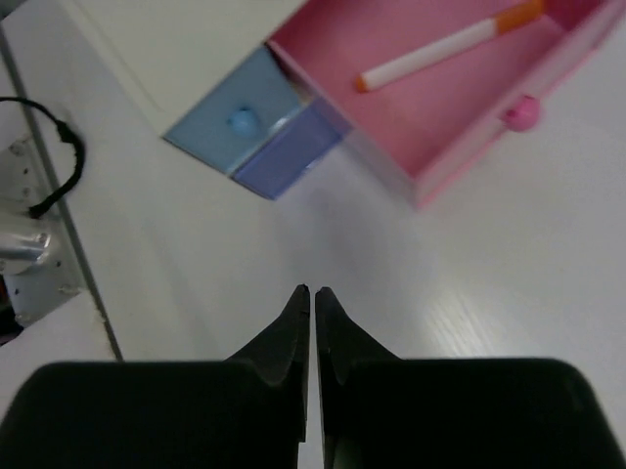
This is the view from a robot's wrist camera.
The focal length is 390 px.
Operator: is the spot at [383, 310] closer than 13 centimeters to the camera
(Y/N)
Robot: N.
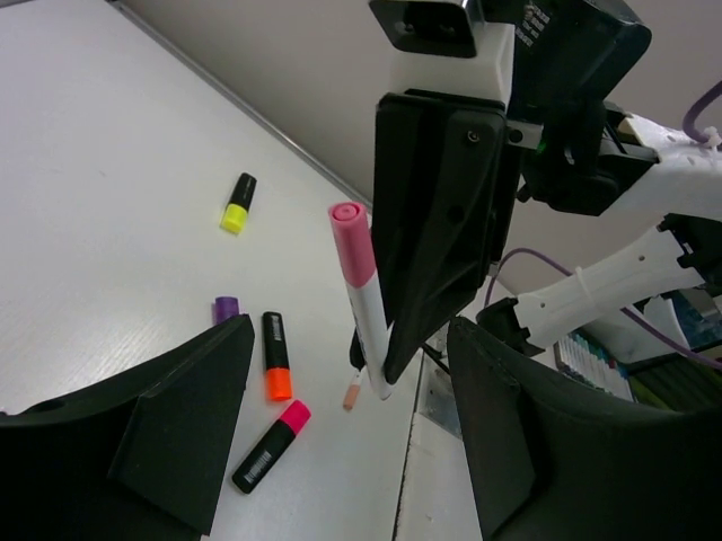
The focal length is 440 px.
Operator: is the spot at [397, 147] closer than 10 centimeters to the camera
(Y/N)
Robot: N.
